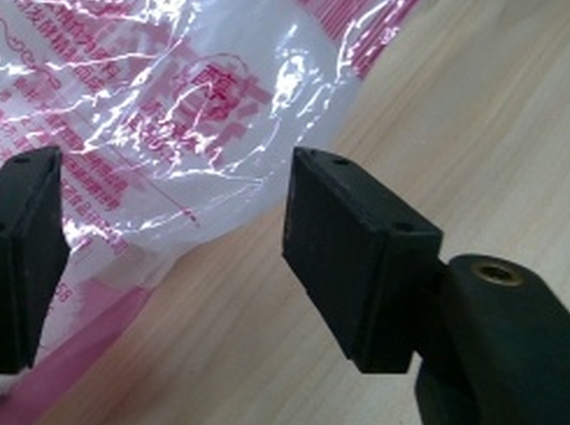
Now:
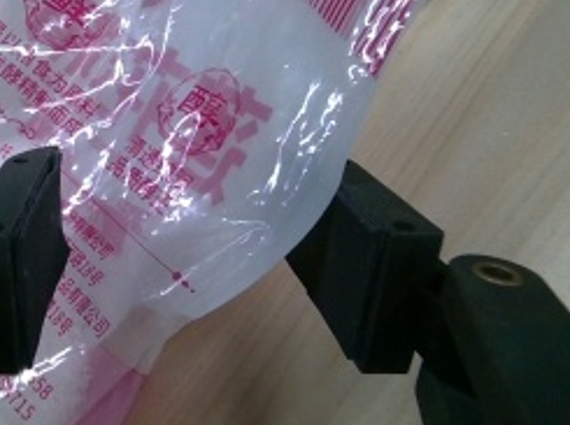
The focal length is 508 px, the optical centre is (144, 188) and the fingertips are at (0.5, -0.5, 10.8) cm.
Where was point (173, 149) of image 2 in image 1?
[184, 114]
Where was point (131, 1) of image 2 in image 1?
out of view
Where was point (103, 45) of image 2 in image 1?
[133, 18]
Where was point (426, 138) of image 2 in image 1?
[365, 137]
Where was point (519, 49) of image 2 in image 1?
[437, 80]
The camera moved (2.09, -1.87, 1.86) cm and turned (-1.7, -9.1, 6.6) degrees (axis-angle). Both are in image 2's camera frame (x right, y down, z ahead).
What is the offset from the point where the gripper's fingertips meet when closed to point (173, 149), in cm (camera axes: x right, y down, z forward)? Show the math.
Match in image 1: (184, 114)
Lens distortion: small
Without the rotation = (184, 114) rotated by (1.7, 9.1, -6.6) degrees = (257, 88)
Disparity in x = 257 - 173 = 84 px
Pixels from centre = 257 - 144 = 113 px
Depth = (focal length × move right - pixels from centre × move ahead) / disparity = (508 × 2.09 - 113 × 1.86) / 84 = (1061.72 - 210.18) / 84 = 851.54 / 84 = 10.1 cm
Right of the camera = (x - centre x) × depth / focal length = (173 - 144) × 10.1 / 508 = 0.6 cm
Down from the camera = (y - centre y) × depth / focal length = (149 - 188) × 10.1 / 508 = -0.8 cm
Offset = (right, down, depth) - fingertips = (0.6, -0.8, 10.1) - (0.5, -0.5, 10.8) = (0.1, -0.3, -0.7) cm
Between the fingers? yes
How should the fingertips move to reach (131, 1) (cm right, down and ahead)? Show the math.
Match in image 1: out of view, so can't triangulate
Depth ≈ 11.6 cm
Right of the camera = (x - centre x) × depth / focal length = (131 - 144) × 11.6 / 508 = -0.3 cm
Down from the camera = (y - centre y) × depth / focal length = (1 - 188) × 11.6 / 508 = -4.3 cm
Offset = (right, down, depth) - fingertips = (-0.3, -4.3, 11.6) - (0.5, -0.5, 10.8) = (-0.8, -3.8, 0.8) cm
Between the fingers? no
